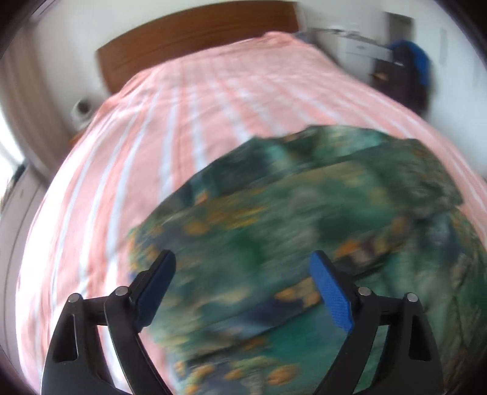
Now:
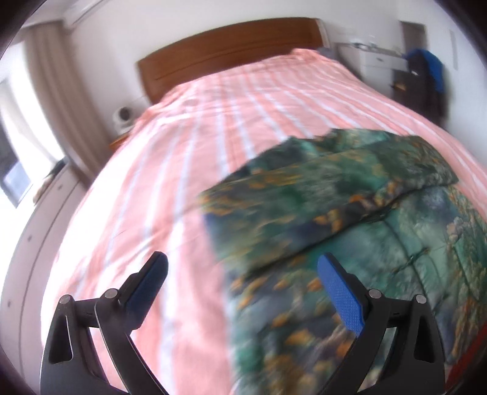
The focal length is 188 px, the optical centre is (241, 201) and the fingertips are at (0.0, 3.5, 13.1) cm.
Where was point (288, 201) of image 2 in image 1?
[241, 261]
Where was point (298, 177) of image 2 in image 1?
[259, 212]
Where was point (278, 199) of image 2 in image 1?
[225, 255]
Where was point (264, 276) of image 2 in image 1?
[211, 362]
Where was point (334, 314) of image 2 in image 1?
out of view
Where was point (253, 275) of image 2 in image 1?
[196, 362]
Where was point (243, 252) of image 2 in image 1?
[177, 341]
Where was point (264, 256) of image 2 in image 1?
[205, 346]
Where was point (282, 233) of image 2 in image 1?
[228, 318]
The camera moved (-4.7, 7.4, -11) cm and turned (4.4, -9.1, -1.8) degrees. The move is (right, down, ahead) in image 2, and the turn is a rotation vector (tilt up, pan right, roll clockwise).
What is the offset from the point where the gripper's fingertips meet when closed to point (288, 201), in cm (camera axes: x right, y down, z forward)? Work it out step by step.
In image 1: (241, 261)
Lens distortion: small
Corrected for the turn = (241, 261) rotated by (-4.4, 9.1, 1.8) degrees = (269, 279)
Disparity in y = 279 − 201 = 78 px
Pixels from centre = 279 − 201 = 78 px
Depth = (focal length × move down − pixels from centre × move ahead) ÷ disparity = (188 × 7.4 − 78 × (-11)) ÷ 78 = (1391.2 − (-858)) ÷ 78 = 2249.2 ÷ 78 = 28.8 cm
Right of the camera = (x − centre x) × depth ÷ focal length = (288 − 241) × 28.8 ÷ 188 = 7.2 cm
Down from the camera = (y − centre y) × depth ÷ focal length = (201 − 201) × 28.8 ÷ 188 = 0.0 cm
Offset = (right, down, depth) − fingertips = (7.2, 0.0, 28.8) − (0.0, 3.5, 13.1) = (7.2, -3.5, 15.7) cm
Would closing now pinch that exact spot? no
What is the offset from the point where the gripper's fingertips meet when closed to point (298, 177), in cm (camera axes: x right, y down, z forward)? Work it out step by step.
In image 1: (259, 212)
Lens distortion: small
Corrected for the turn = (259, 212) rotated by (-4.4, 9.1, 1.8) degrees = (290, 228)
Disparity in y = 228 − 177 = 51 px
Pixels from centre = 228 − 201 = 27 px
Depth = (focal length × move down − pixels from centre × move ahead) ÷ disparity = (188 × 7.4 − 27 × (-11)) ÷ 51 = (1391.2 − (-297)) ÷ 51 = 1688.2 ÷ 51 = 33.1 cm
Right of the camera ≈ 10.3 cm
Down from the camera ≈ -4.4 cm
Offset = (right, down, depth) − fingertips = (10.3, -4.4, 33.1) − (0.0, 3.5, 13.1) = (10.3, -7.9, 20.0) cm
Would closing now pinch that exact spot? no
